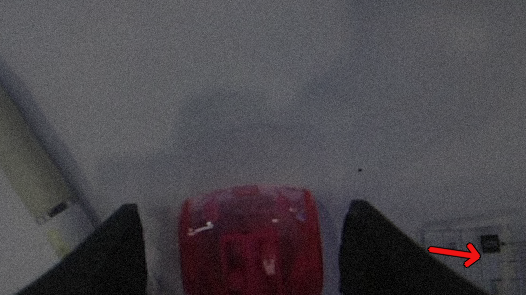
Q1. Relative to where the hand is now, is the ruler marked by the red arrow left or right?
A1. right

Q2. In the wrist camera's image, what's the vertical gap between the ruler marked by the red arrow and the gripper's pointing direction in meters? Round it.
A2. down: 0.02

